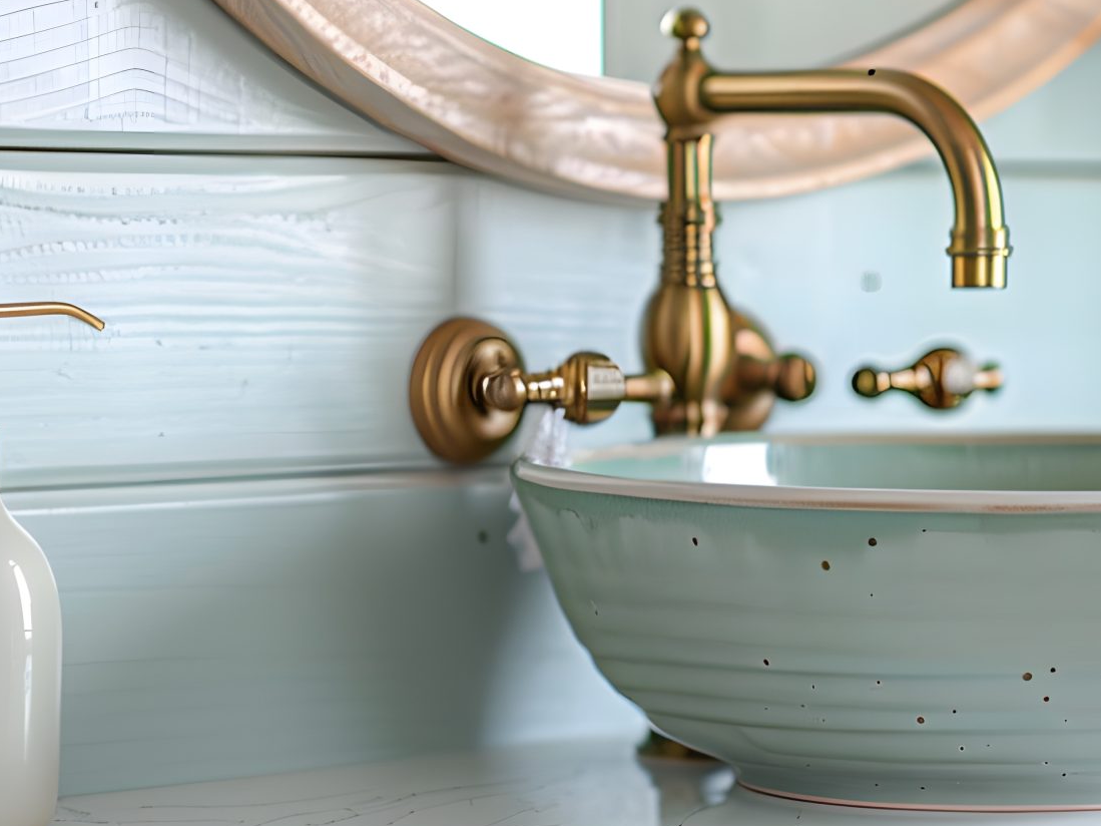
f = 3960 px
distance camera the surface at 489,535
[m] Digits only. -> 1.57
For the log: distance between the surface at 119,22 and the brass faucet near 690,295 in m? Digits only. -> 0.24
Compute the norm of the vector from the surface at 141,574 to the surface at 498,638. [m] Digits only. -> 0.16
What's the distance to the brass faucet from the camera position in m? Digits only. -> 1.55
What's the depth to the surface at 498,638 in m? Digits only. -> 1.58
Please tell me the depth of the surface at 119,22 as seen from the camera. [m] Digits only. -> 1.46
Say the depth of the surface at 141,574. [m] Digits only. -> 1.47
